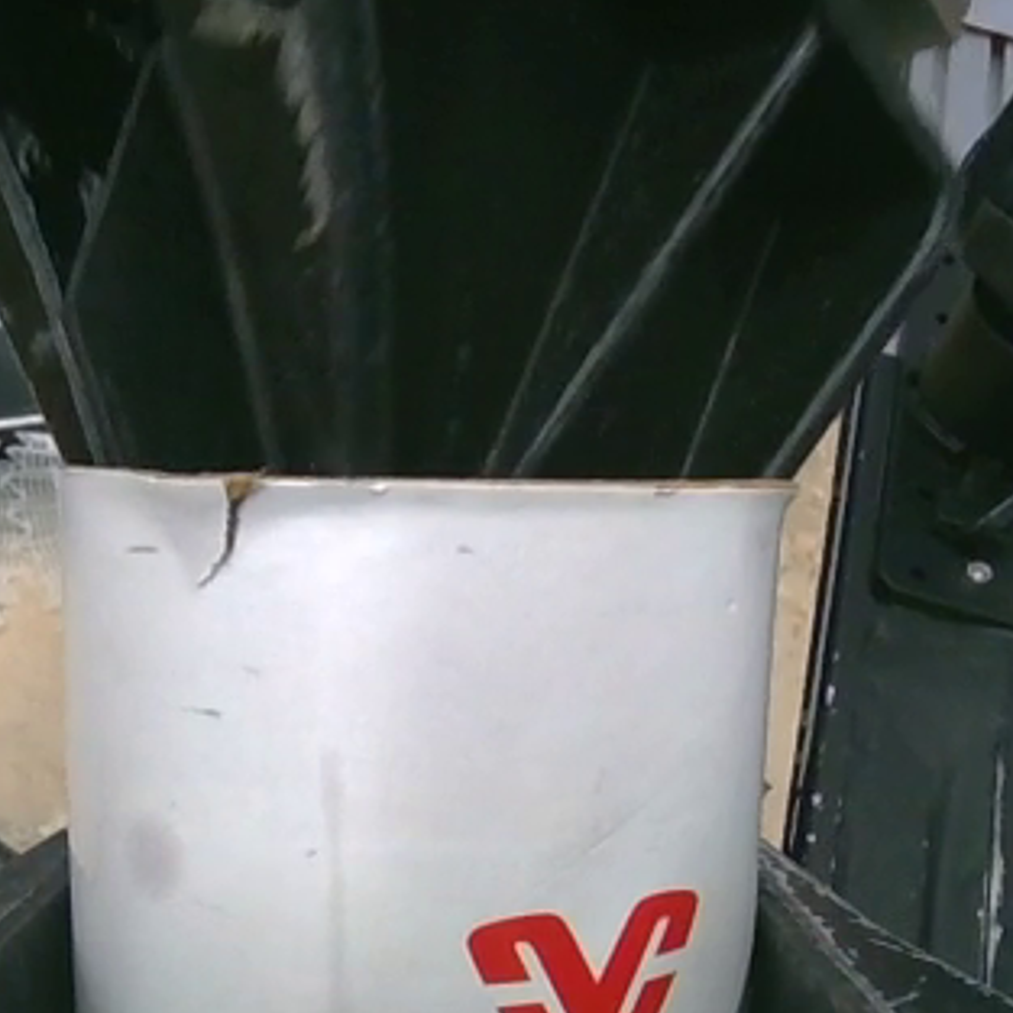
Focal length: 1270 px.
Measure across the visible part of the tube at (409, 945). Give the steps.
True size ≈ 5.7 cm
Edge pixels: (74, 937), (750, 954)
Size in pixels = √((750 - 74)² + (954 - 937)²) = 676 px
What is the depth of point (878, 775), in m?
0.424
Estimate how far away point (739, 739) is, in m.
0.105
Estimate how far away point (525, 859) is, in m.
0.091
